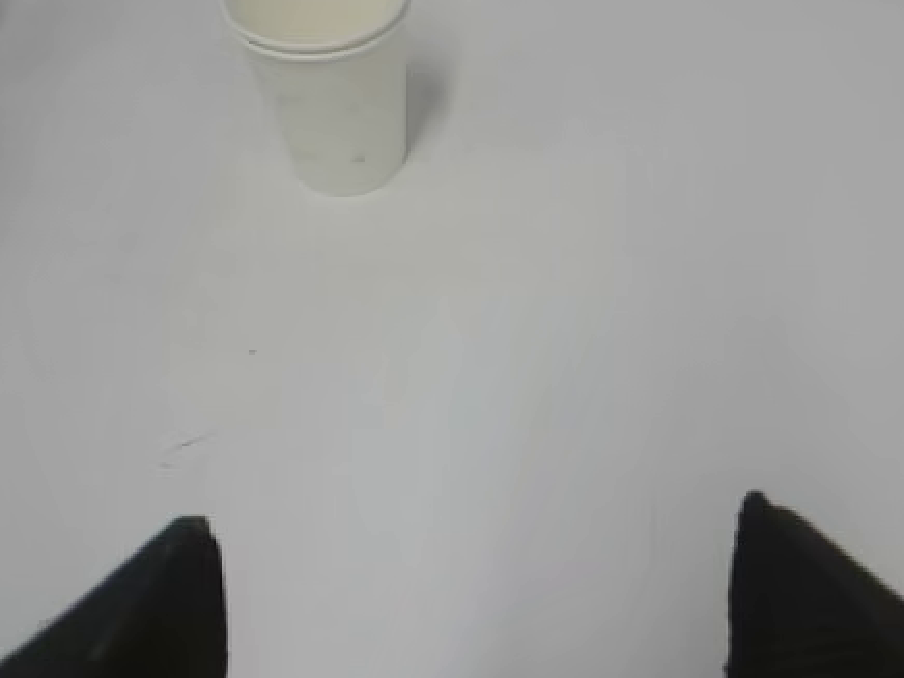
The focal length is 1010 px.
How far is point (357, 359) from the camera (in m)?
0.41
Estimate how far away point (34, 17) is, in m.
0.54
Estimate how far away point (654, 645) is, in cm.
33.4
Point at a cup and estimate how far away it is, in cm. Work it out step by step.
Location: (322, 59)
Edge pixels: (263, 95), (402, 30)
Size in the image = √((402 − 263)² + (95 − 30)²) = 153 px
True size ≈ 6.2 cm
Depth = focal length × true size ÷ size in the image = 1010 × 6.2 ÷ 153 = 40.9 cm
